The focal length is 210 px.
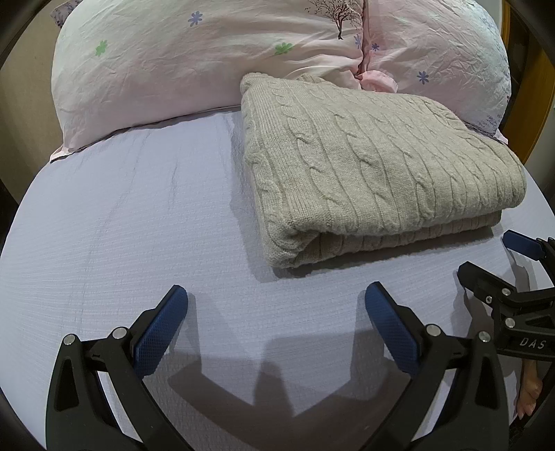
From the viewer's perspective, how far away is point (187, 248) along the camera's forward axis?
12.3 centimetres

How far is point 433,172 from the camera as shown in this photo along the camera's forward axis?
0.09 meters

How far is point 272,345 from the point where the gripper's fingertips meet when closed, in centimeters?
4.6

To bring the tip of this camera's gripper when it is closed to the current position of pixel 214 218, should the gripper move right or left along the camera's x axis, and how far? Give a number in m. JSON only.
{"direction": "left", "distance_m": 0.041}

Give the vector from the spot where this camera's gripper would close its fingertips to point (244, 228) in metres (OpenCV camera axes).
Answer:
(-0.020, -0.032, 0.001)

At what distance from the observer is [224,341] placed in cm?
9.1

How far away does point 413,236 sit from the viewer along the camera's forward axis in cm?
11.1

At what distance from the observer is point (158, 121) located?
0.759ft

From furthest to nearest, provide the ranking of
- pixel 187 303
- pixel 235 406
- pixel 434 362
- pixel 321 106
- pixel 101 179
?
pixel 101 179, pixel 321 106, pixel 187 303, pixel 235 406, pixel 434 362

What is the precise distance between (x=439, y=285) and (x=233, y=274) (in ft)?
0.42

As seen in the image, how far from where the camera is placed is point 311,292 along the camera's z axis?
107 mm

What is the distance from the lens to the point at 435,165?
0.312 ft

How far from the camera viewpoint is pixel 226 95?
0.22 meters

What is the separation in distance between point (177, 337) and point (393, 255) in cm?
13.2

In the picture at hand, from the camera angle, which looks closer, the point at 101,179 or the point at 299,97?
the point at 299,97

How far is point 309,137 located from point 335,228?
0.05 meters

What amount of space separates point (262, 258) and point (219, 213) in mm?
45

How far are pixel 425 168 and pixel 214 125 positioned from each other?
20.9cm

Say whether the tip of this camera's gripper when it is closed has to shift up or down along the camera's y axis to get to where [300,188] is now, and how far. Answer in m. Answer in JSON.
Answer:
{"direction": "up", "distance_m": 0.050}

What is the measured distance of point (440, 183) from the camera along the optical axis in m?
0.09

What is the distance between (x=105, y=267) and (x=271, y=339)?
0.12m

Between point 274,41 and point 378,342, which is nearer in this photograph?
point 378,342

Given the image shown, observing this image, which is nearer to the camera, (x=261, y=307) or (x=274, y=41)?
(x=261, y=307)

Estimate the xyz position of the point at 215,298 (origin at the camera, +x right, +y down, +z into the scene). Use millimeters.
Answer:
(-32, 39, 104)

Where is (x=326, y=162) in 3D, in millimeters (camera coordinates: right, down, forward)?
(24, -30, 99)

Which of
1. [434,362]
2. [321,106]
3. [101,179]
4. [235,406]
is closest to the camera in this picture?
[434,362]

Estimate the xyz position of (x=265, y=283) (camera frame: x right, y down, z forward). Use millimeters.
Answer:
(-6, 31, 110)
